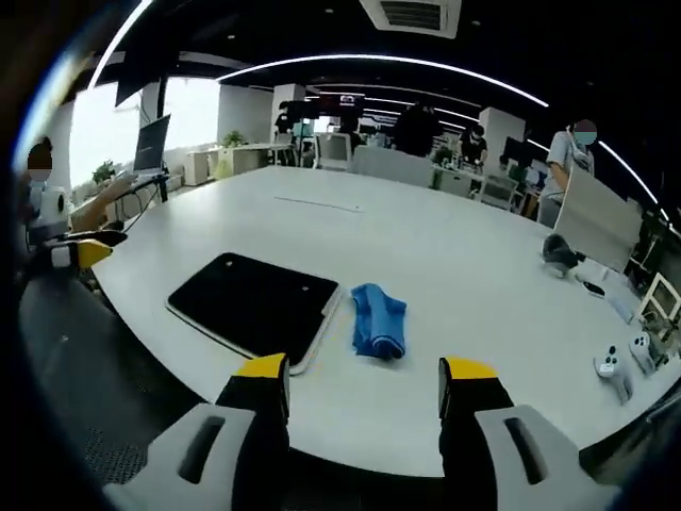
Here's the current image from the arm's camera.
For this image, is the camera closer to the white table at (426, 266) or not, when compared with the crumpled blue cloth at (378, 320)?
No.
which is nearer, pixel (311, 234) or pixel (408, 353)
Pixel (408, 353).
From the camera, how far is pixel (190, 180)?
~345 centimeters.
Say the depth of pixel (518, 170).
~275 centimeters.
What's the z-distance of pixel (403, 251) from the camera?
~45 centimeters.
